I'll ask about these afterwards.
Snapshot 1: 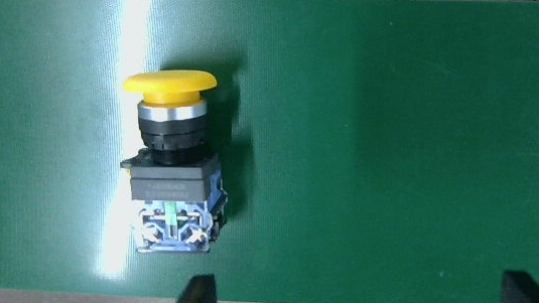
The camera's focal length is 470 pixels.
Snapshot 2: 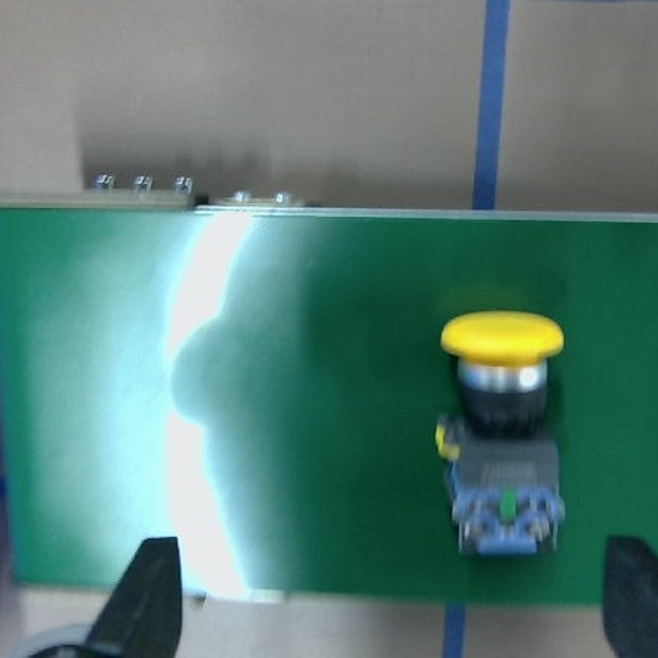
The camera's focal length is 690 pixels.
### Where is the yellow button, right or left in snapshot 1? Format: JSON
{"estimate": "left"}

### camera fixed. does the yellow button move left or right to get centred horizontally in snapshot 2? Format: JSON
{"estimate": "left"}

